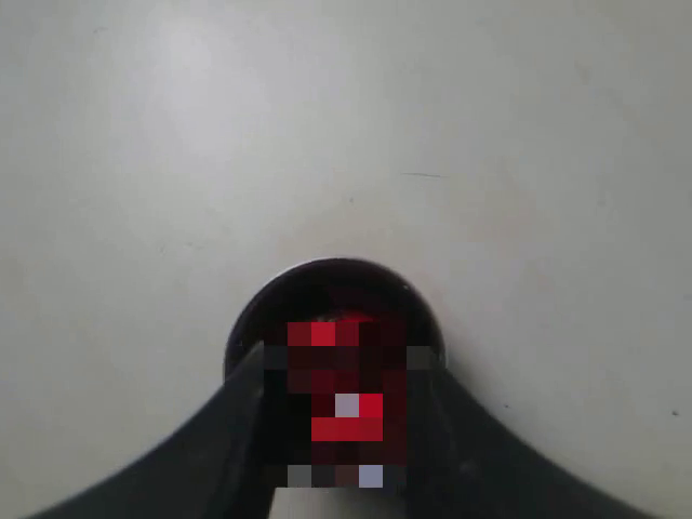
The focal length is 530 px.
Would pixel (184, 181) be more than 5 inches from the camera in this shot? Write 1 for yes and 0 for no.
1

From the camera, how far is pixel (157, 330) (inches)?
9.6 inches

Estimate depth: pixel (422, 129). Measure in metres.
0.252 metres

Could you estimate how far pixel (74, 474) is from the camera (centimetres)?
23.5 centimetres

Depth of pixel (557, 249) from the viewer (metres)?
0.233 metres

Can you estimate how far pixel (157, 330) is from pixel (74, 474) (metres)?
0.070 metres

